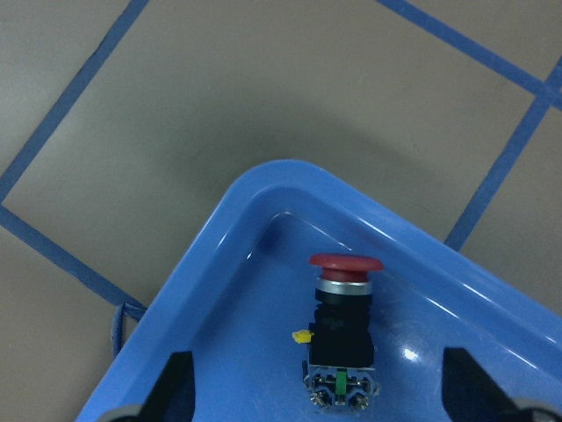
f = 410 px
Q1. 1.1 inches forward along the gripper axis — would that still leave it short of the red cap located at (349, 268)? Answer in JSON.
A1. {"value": true}

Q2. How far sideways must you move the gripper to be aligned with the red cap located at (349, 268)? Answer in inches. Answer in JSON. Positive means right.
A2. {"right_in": 0.8}

